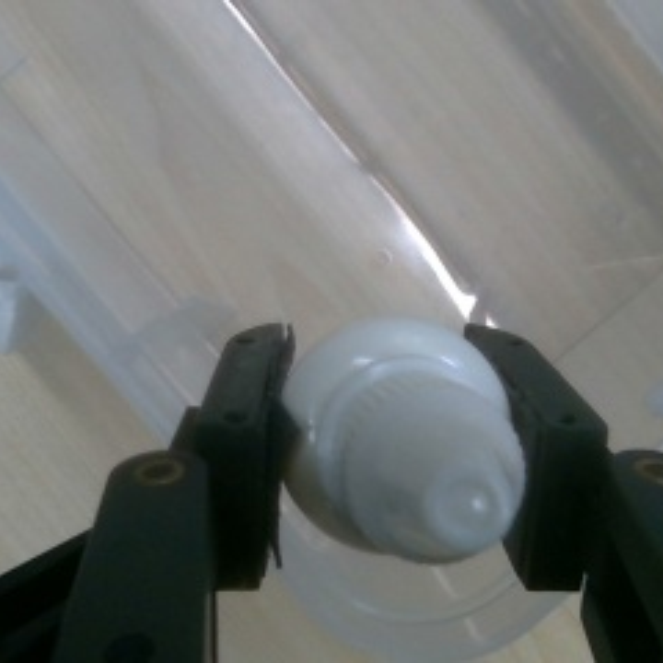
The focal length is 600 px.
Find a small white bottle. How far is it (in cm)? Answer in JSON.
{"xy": [404, 471], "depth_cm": 6.8}
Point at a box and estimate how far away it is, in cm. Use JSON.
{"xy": [592, 175], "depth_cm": 22.4}
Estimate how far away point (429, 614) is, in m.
0.23
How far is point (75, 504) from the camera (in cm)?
22.4
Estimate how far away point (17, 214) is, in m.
0.13
